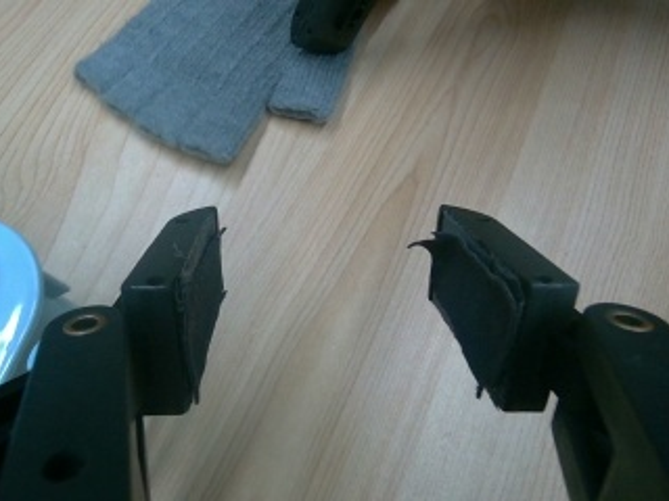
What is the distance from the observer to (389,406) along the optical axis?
0.546 feet

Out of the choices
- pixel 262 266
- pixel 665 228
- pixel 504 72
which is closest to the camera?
pixel 262 266

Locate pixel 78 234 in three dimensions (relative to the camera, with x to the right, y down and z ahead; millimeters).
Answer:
(-106, -6, 179)

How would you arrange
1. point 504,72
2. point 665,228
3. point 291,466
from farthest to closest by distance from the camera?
1. point 504,72
2. point 665,228
3. point 291,466

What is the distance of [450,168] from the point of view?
0.205 metres

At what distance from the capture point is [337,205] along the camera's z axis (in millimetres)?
193

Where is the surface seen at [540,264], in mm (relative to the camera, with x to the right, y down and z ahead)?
(36, 2, 83)

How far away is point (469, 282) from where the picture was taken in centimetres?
9.4

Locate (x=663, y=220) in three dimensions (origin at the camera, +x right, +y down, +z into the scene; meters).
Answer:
(0.139, -0.013, 0.203)

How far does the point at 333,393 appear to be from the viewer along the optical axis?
166mm

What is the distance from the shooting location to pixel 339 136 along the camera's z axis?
0.206 meters

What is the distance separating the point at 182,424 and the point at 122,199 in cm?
9.6

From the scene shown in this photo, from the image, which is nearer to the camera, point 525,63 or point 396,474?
point 396,474

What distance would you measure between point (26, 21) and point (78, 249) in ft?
0.440

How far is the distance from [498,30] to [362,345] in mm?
176

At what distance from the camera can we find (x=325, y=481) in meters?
0.155

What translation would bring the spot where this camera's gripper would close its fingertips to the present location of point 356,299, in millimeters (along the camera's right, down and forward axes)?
(8, 17, 67)

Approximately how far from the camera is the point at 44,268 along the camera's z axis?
0.173m

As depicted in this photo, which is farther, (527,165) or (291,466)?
(527,165)

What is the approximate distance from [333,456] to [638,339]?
0.115 metres

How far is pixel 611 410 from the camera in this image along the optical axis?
6.3 centimetres

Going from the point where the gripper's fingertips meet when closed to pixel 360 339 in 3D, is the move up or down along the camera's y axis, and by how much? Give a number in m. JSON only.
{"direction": "down", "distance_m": 0.032}

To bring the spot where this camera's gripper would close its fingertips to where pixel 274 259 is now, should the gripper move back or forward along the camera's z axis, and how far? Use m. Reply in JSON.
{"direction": "forward", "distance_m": 0.070}

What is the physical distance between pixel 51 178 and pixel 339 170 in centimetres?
12.6

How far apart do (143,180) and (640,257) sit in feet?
0.692

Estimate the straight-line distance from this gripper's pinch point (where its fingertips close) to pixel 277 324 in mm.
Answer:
70

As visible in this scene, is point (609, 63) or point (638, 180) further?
point (609, 63)
